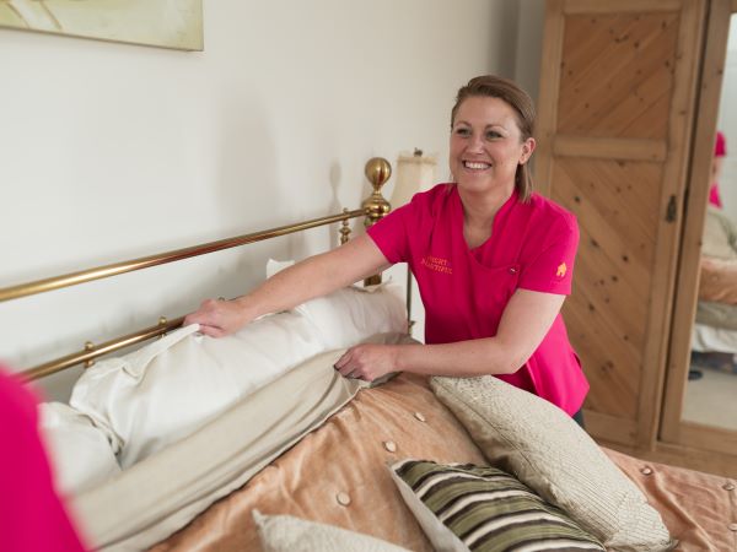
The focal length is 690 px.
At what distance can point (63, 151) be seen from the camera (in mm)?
1231

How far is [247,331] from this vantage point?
1444 millimetres

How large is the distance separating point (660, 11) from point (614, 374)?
1.55m

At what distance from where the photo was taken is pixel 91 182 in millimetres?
1294

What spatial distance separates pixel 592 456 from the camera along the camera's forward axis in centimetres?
133

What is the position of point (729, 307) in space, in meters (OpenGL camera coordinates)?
(1.56, -0.14, -2.98)

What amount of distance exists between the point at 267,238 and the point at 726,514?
46.4 inches

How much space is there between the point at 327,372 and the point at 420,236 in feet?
1.48

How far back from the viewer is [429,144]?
2775mm

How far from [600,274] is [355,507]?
2237 millimetres

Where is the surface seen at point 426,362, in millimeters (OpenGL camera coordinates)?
(128, -189, -1504)

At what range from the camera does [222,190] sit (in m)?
1.65

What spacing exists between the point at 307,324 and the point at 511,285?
470mm

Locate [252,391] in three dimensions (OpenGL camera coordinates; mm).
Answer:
(-222, -222, -1312)

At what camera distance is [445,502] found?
1.07m

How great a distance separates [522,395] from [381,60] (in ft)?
4.38

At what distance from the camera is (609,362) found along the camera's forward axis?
3.11 metres

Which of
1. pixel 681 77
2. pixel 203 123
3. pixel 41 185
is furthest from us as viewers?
pixel 681 77

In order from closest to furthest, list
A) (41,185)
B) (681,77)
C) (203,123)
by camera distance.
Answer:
(41,185), (203,123), (681,77)

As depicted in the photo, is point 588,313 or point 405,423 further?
point 588,313

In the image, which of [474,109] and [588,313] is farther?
[588,313]

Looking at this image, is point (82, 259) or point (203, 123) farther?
point (203, 123)

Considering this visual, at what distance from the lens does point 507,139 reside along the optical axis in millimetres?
1581
